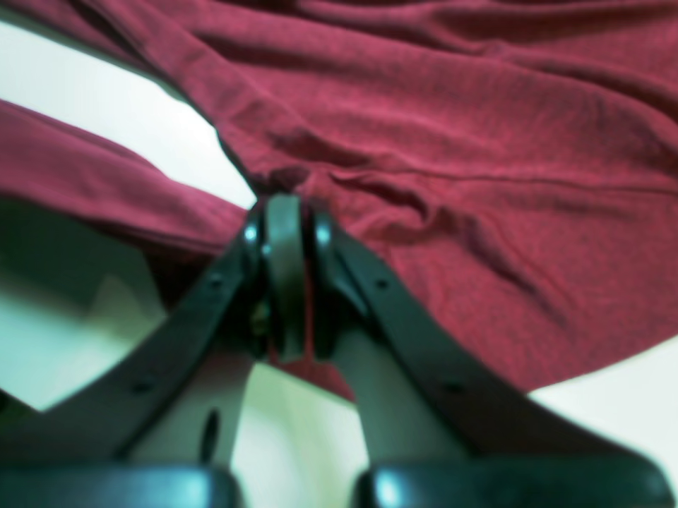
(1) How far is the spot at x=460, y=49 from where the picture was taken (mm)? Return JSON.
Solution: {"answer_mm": 219}
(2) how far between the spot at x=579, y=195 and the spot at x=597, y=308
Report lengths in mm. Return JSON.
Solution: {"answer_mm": 56}
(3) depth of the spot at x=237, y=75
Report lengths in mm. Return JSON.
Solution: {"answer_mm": 194}
